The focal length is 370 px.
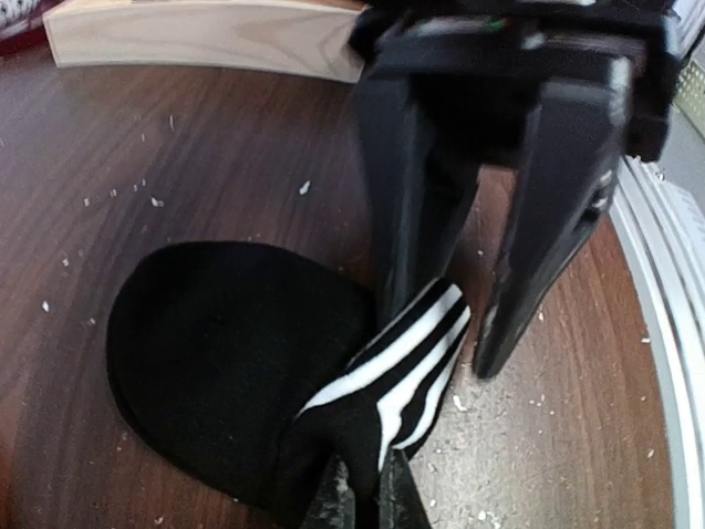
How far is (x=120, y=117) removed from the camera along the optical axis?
18.3 centimetres

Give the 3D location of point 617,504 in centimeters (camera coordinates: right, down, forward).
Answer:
(10.2, 9.2, 9.8)

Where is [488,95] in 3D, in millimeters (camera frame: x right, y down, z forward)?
(36, -45, 88)

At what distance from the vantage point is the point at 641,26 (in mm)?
57

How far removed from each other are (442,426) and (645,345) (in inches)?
4.70

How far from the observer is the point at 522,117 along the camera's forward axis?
0.090 metres

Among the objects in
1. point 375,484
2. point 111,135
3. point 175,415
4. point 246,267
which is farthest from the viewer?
point 111,135

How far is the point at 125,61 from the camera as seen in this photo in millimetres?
225

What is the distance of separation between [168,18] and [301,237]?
0.647 feet

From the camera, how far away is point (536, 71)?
0.235 ft

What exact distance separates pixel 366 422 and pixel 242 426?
0.039m

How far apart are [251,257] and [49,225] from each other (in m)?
0.108

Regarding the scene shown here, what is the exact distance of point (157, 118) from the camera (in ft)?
0.606

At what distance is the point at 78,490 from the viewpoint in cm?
8.1

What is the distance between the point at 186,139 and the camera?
17.6cm

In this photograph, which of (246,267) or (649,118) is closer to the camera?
(649,118)

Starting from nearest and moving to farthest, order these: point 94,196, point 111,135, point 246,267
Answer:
point 246,267 < point 94,196 < point 111,135

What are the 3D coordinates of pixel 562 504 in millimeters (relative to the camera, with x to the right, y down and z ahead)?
(74, 85, 98)

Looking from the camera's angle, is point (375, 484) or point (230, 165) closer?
point (375, 484)

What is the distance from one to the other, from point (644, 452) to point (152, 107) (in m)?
0.313

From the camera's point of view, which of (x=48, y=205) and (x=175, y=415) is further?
(x=48, y=205)

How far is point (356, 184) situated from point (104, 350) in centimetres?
12.8

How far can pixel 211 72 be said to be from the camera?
221mm
